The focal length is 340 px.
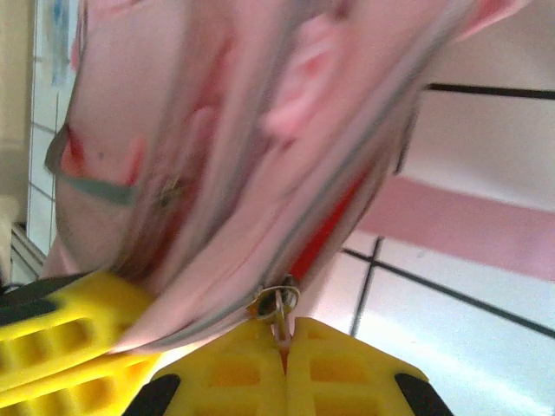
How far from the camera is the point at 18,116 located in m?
0.605

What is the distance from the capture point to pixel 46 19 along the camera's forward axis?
1.609ft

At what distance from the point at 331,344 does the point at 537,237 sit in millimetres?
132

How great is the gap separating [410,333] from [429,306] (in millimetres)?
20

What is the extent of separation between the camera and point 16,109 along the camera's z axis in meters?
0.599

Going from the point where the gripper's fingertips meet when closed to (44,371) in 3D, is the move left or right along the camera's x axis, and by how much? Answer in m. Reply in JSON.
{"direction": "left", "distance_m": 0.076}

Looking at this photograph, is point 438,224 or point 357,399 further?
point 438,224

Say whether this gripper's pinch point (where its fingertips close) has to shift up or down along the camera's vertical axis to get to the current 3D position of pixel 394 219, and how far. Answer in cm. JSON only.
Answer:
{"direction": "up", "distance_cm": 3.0}

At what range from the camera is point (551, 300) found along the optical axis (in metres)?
0.150

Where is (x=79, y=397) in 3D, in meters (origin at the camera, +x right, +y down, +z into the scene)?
(-0.067, 0.063, 0.115)

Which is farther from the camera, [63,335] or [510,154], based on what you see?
[510,154]

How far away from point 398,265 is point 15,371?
0.571 ft

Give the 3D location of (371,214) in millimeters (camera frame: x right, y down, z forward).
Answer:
(55, 2, 199)

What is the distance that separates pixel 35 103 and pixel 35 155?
0.269ft

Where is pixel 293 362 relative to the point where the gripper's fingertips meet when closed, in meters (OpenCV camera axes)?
(0.001, -0.005, -0.026)

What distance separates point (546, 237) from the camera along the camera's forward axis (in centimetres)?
15.0

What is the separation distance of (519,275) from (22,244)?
72.9 cm

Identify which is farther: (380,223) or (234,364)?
(380,223)

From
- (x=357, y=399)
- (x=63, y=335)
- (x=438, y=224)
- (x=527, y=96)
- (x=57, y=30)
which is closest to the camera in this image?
(x=357, y=399)

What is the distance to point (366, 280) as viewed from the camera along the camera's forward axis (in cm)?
20.4

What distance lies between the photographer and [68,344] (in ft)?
0.372

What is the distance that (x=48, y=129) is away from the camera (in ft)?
1.668

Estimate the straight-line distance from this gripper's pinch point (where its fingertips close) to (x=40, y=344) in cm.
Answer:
8.1

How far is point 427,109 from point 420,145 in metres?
0.018

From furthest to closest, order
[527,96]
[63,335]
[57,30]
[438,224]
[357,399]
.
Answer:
1. [57,30]
2. [438,224]
3. [527,96]
4. [63,335]
5. [357,399]

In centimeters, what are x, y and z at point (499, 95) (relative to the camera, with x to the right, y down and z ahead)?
(10.4, -5.4, 15.8)

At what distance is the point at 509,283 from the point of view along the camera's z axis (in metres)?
0.159
